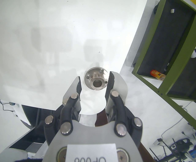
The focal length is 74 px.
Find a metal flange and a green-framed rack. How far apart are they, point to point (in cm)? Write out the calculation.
Metal flange: pixel (96, 82), depth ~ 15.0 cm
Green-framed rack: pixel (144, 50), depth ~ 60.9 cm
Difference across the image ~ 48.3 cm
Depth difference = 60.9 - 15.0 = 45.9 cm
Straight-line distance = sqrt(difference across the image**2 + depth difference**2) = sqrt(48.3**2 + 45.9**2) = 66.6 cm
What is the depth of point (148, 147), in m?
1.903
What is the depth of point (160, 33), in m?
0.553
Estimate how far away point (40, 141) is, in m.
0.594
